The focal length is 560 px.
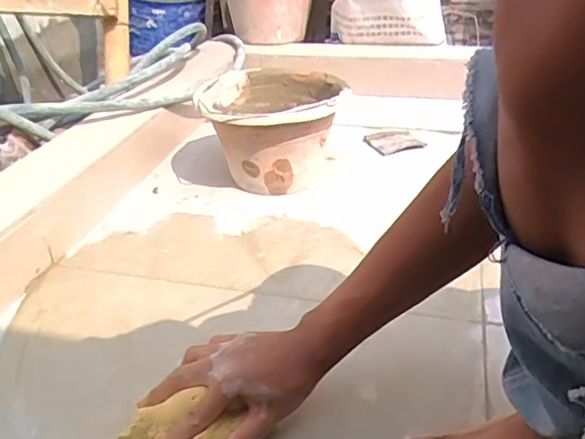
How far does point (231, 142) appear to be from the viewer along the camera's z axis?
0.872 meters

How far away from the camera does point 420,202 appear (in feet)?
1.549

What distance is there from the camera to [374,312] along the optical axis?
487 mm

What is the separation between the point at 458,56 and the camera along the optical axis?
1.317 meters

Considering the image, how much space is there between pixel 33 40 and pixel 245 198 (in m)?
0.820

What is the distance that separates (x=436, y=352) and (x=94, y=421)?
1.226 feet

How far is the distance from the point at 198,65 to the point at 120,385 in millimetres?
944

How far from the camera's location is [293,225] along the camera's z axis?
87.3 cm

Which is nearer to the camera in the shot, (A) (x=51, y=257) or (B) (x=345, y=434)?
(B) (x=345, y=434)

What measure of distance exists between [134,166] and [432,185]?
668 mm

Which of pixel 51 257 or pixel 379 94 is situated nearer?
pixel 51 257

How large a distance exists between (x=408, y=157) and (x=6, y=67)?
0.976 m

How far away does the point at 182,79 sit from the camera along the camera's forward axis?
4.370ft

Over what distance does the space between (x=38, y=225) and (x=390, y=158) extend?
630 millimetres

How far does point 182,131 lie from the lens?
1144 millimetres

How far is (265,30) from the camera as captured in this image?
1504 millimetres

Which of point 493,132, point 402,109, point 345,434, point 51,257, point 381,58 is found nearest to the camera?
point 493,132

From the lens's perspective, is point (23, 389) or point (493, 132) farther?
point (23, 389)

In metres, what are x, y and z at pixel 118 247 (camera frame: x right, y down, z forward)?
(-0.258, 0.041, 0.823)

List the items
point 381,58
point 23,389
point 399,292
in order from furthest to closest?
point 381,58 → point 23,389 → point 399,292

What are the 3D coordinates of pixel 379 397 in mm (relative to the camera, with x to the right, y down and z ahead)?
(90, 183, 572)

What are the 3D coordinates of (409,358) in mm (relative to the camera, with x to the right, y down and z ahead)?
(132, 157, 626)

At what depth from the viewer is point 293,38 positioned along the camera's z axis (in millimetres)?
1499
